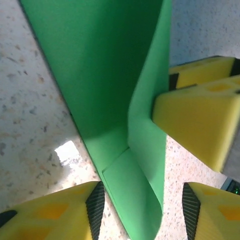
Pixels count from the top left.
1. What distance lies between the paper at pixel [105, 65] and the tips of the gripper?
65 mm
